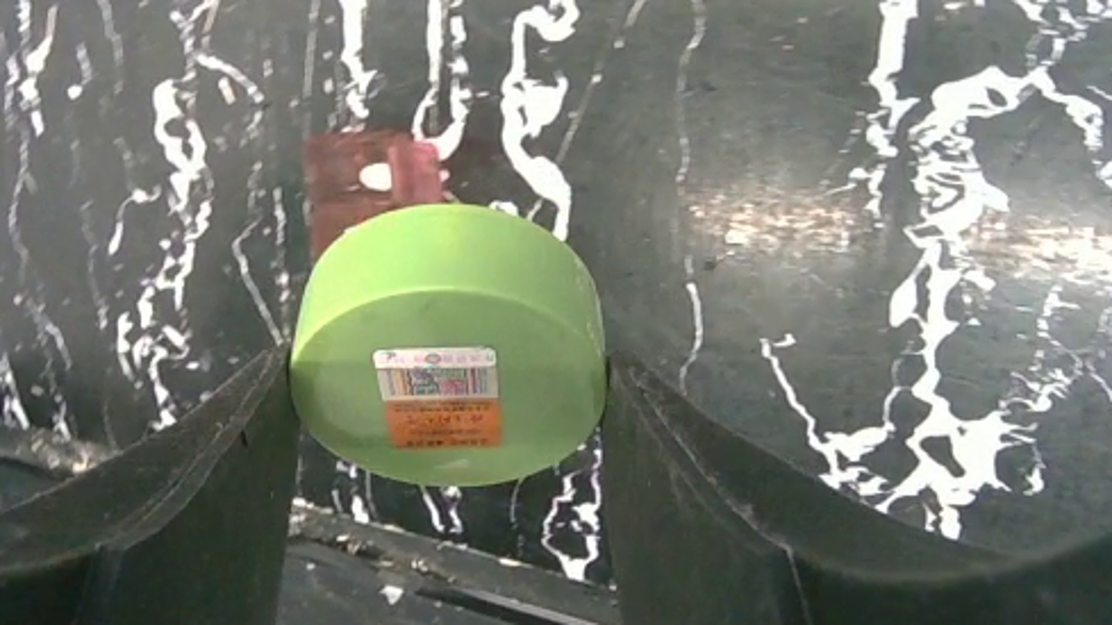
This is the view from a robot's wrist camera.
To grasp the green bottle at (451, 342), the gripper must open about 1.8 in.
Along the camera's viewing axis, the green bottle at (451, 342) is 5.0 in out.
